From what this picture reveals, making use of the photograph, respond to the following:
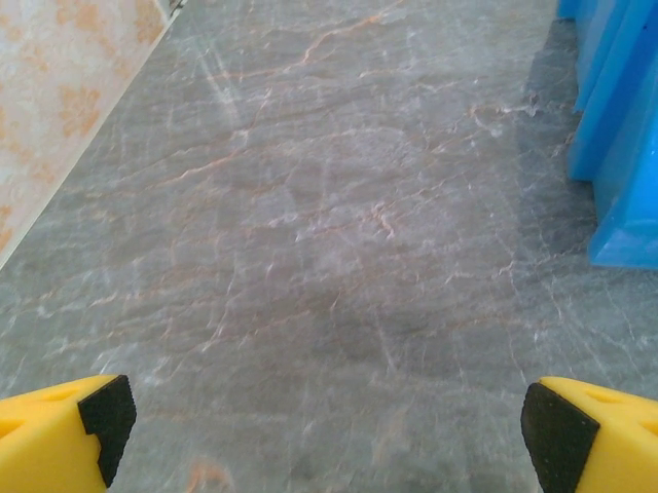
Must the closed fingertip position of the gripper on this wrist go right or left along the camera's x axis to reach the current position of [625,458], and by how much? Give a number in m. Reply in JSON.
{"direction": "right", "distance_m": 0.047}

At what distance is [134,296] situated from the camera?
0.21 meters

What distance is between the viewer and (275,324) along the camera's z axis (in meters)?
0.19

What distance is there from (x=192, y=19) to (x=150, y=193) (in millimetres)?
208

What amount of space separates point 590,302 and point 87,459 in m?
0.18

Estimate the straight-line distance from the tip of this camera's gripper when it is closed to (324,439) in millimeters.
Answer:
78

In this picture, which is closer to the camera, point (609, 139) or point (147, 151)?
point (609, 139)

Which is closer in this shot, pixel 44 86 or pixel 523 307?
pixel 523 307

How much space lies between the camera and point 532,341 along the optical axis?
0.16 m

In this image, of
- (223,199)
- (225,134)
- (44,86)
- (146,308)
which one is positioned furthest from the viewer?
(44,86)

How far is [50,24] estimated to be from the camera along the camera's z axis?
0.34m

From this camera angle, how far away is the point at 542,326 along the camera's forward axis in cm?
16.6

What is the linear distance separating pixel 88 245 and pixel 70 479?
198 mm

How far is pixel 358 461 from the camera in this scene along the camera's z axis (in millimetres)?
153

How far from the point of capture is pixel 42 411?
0.07 metres

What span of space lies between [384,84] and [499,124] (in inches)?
3.13

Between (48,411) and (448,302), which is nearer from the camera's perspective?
(48,411)

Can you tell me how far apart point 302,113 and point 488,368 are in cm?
18.9

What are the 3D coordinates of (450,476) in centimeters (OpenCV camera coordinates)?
(4.6, 8.3, 14.5)

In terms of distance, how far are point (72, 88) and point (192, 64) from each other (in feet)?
0.42

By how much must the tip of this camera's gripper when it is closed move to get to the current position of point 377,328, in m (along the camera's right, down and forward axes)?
(0.023, 0.001, 0.085)

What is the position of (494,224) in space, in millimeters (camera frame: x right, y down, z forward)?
(82, -11, 195)

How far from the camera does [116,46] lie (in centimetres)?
40.4

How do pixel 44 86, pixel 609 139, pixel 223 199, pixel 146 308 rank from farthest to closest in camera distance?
pixel 44 86, pixel 223 199, pixel 146 308, pixel 609 139

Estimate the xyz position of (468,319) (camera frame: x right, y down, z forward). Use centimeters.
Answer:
(6.2, 3.1, 17.3)

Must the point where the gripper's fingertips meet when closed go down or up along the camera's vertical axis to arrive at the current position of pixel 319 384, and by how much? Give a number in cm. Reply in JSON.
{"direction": "down", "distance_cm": 2.3}

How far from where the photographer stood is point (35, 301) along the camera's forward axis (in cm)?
22.6
